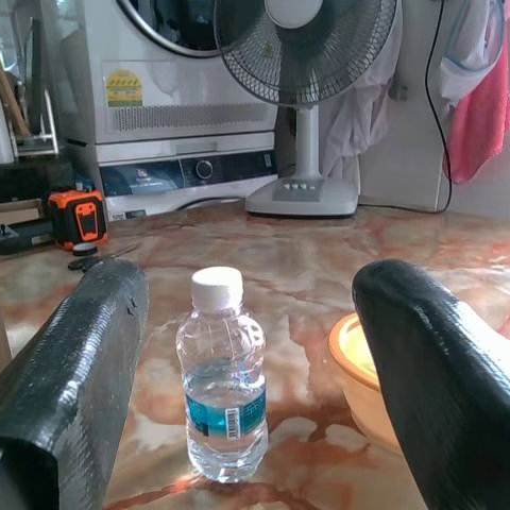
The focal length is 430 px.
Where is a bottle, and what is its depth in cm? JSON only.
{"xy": [224, 389], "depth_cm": 24.2}
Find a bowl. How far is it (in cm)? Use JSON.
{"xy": [361, 367], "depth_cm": 27.8}
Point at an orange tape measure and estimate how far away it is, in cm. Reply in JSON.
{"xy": [78, 217], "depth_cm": 71.6}
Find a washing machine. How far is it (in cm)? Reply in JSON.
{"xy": [167, 97], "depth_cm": 108.5}
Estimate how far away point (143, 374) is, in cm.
38.0
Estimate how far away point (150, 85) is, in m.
1.05
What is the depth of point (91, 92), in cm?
98.7
